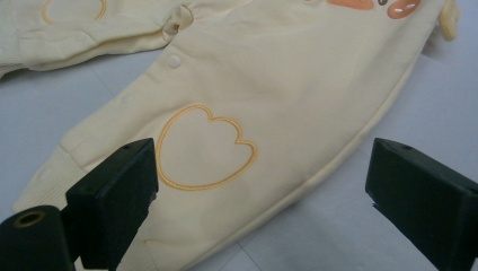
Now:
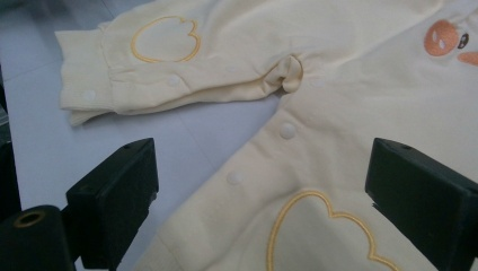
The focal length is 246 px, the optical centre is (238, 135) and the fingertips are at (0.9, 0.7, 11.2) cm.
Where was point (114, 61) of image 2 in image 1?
[22, 25]
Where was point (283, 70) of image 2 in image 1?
[175, 18]
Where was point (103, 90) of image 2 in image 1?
[11, 48]
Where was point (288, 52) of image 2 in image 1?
[179, 3]
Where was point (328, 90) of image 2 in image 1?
[212, 29]
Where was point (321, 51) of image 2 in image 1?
[210, 2]
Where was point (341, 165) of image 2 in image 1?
[220, 83]
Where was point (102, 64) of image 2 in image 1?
[10, 28]
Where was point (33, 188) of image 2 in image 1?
out of view
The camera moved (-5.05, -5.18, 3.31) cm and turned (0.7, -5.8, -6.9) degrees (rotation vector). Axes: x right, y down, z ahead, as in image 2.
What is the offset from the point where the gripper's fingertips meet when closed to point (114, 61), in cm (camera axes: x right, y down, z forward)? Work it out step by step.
Same point in image 1: (22, 25)
Lens distortion: small
Without the rotation = (22, 25) rotated by (-0.7, 5.8, 6.9) degrees = (77, 15)
Shift in y = 15 - 61 = -46 px
Pixels from centre = 15 - 135 = -120 px
Depth = (focal length * move down - pixels from centre * move ahead) / shift = (246 * (-5.18) - (-120) * 3.31) / (-46) = (-1274.28 - (-397.2)) / (-46) = -877.08 / (-46) = 19.1 cm
Right of the camera = (x - centre x) * depth / focal length = (114 - 238) * 19.1 / 246 = -9.6 cm
Down from the camera = (y - centre y) * depth / focal length = (61 - 135) * 19.1 / 246 = -5.7 cm
From the fingertips = (right, down, depth) - fingertips = (-9.6, -5.7, 19.1) - (0.9, 0.7, 11.2) = (-10.5, -6.4, 7.9) cm
Between the fingers? no
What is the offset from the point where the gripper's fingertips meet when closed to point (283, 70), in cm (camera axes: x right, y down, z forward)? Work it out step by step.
Same point in image 1: (175, 18)
Lens distortion: small
Without the rotation = (175, 18) rotated by (-0.7, 5.8, 6.9) degrees = (215, 19)
Shift in x = 215 - 283 = -68 px
Pixels from centre = 215 - 238 = -23 px
Depth = (focal length * move right - pixels from centre * move ahead) / shift = (246 * (-5.05) - (-23) * 3.31) / (-68) = (-1242.3 - (-76.13)) / (-68) = -1166.17 / (-68) = 17.1 cm
Right of the camera = (x - centre x) * depth / focal length = (283 - 238) * 17.1 / 246 = 3.1 cm
Down from the camera = (y - centre y) * depth / focal length = (70 - 135) * 17.1 / 246 = -4.5 cm
From the fingertips = (right, down, depth) - fingertips = (3.1, -4.5, 17.1) - (0.9, 0.7, 11.2) = (2.2, -5.2, 5.9) cm
Between the fingers? no
